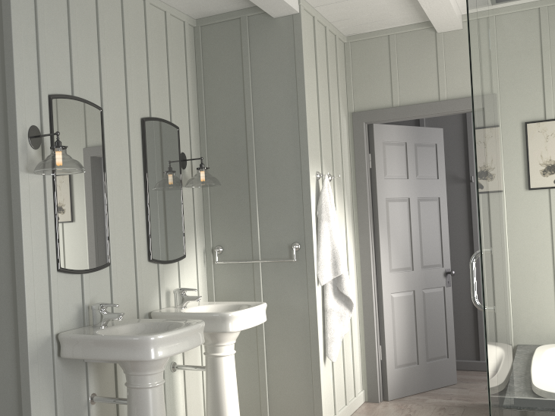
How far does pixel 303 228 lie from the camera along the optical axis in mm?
4268

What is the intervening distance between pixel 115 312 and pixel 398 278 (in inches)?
99.9

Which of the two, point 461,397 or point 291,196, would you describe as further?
point 461,397

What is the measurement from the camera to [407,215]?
538cm

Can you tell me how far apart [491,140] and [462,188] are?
4226mm

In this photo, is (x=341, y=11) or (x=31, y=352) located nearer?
(x=31, y=352)

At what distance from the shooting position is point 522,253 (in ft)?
6.76

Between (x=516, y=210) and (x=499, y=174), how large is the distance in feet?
0.38

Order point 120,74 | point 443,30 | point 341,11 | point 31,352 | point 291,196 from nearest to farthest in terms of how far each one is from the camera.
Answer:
point 31,352
point 120,74
point 291,196
point 341,11
point 443,30

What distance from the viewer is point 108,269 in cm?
345

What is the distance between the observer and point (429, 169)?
18.3 feet

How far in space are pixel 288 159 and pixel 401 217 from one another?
4.62 feet

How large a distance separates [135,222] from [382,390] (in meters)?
2.52

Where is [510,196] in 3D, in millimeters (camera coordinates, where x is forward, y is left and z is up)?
(2075, -686, 31)

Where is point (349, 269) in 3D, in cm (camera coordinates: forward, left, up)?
(496, -52, -45)

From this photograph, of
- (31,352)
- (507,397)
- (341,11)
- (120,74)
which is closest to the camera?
(507,397)

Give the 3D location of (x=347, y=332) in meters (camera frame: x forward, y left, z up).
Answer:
(4.39, -0.45, -0.81)

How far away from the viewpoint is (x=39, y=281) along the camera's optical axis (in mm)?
2949

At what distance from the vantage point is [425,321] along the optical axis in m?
5.45

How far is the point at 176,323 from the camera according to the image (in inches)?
130

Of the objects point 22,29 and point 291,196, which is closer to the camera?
point 22,29

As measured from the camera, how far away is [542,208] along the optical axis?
2.04 meters

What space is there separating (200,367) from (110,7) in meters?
2.11
